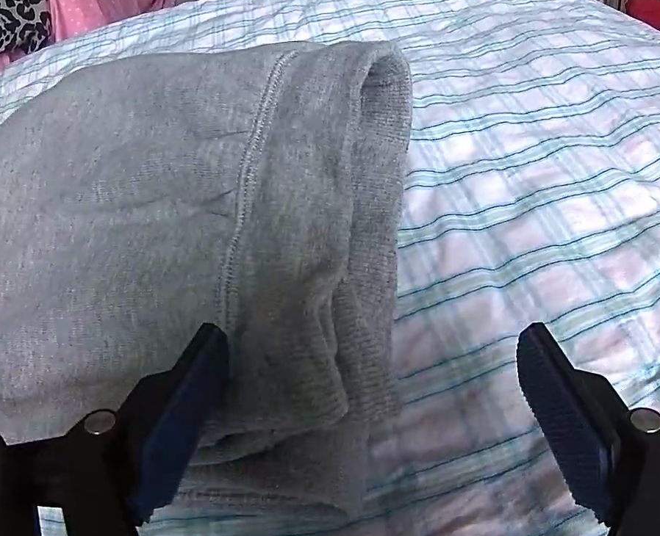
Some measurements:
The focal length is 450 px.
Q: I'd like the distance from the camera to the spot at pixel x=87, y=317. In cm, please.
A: 14.7 centimetres.
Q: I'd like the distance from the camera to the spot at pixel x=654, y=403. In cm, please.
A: 11.4 centimetres.
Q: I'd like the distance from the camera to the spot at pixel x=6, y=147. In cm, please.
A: 18.6 centimetres.
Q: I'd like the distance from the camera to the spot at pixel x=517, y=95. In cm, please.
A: 25.7 centimetres.
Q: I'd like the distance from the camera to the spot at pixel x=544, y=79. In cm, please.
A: 26.3 centimetres.
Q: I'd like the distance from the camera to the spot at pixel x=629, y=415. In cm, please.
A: 6.8 centimetres.
